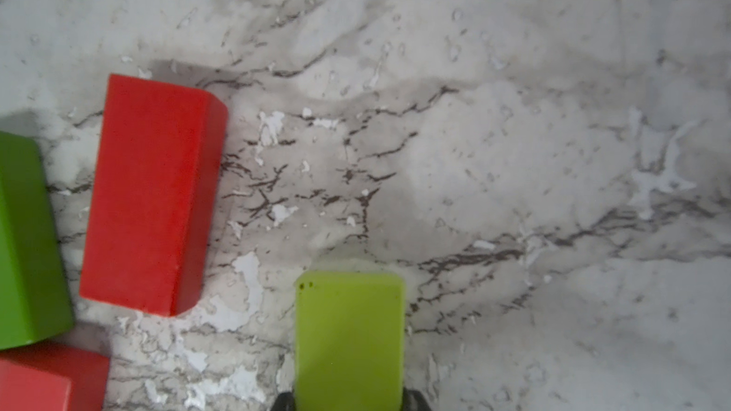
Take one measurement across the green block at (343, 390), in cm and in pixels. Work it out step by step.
Actual span ≈ 2.9 cm
Edges: (294, 389), (402, 392)
Apparent span = √((402 − 294)² + (392 − 389)²) = 108 px
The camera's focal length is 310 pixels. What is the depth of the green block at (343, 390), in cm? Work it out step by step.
Distance from the camera = focal length × actual span ÷ apparent span = 310 × 2.9 ÷ 108 = 8.3 cm
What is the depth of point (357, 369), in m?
0.083
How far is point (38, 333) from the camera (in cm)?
9.4
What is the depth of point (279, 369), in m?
0.103
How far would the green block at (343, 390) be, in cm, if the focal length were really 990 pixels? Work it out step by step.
Distance from the camera = focal length × actual span ÷ apparent span = 990 × 2.9 ÷ 108 = 26.6 cm
